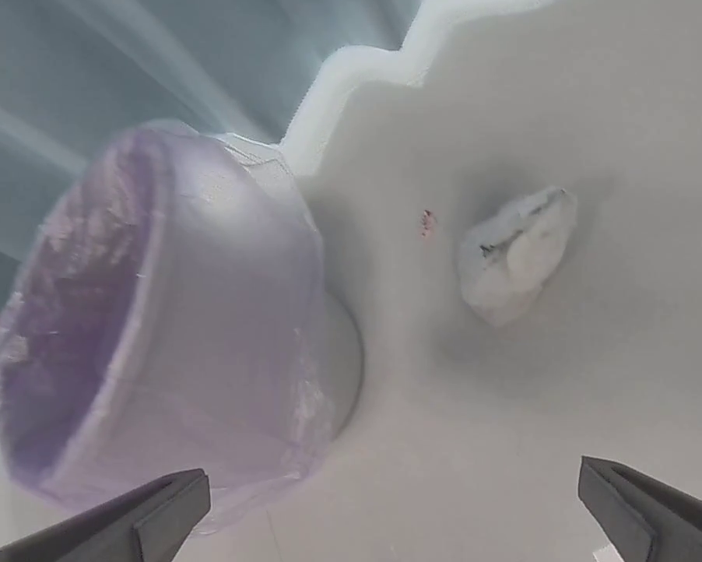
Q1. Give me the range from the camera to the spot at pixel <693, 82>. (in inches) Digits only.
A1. 11.5

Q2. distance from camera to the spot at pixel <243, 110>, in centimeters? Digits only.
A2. 47.2

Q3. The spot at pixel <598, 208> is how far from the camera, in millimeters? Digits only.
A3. 309

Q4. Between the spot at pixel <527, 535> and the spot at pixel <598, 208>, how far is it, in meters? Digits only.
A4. 0.275

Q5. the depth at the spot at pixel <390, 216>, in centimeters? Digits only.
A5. 42.6

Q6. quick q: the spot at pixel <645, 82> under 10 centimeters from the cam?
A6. No

